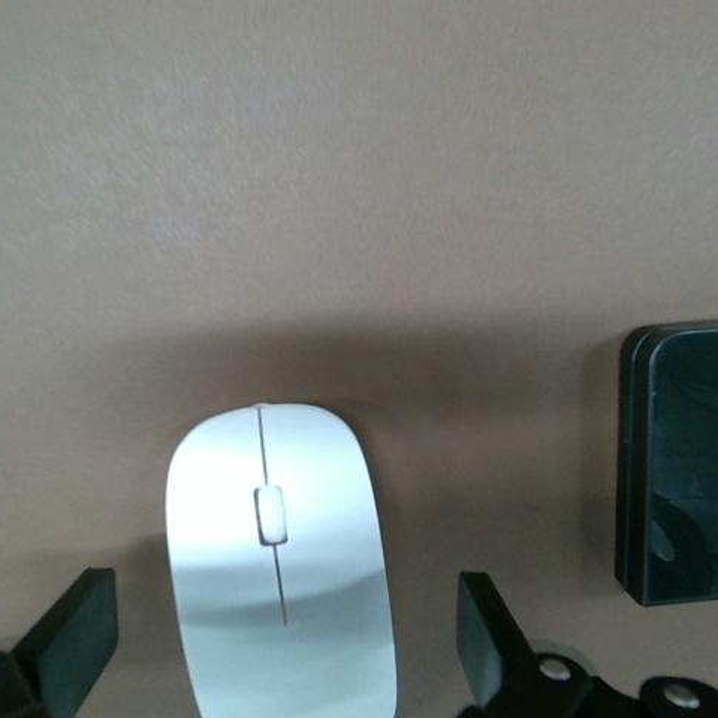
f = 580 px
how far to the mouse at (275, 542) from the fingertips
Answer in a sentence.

The gap from the gripper tips to the mouse at (275, 542) is around 1.6 centimetres.

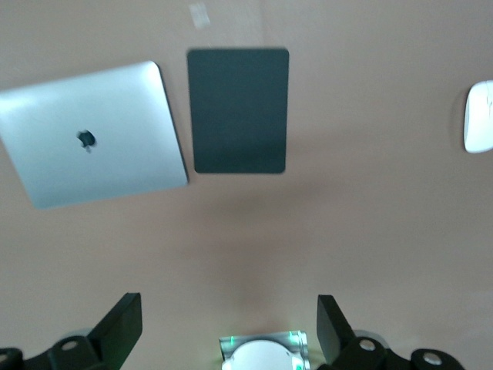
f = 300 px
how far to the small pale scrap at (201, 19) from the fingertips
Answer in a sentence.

The gap from the gripper tips to the small pale scrap at (201, 19) is around 43.9 centimetres.

